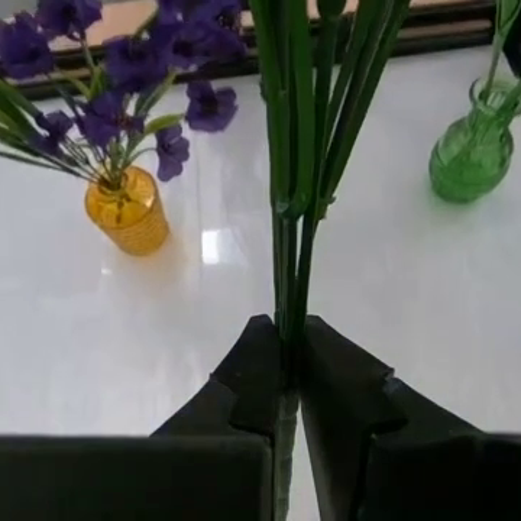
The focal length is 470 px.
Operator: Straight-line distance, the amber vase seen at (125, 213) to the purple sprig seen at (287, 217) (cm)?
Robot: 36.4 centimetres
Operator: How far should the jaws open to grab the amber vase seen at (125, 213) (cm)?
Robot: 6.6 centimetres
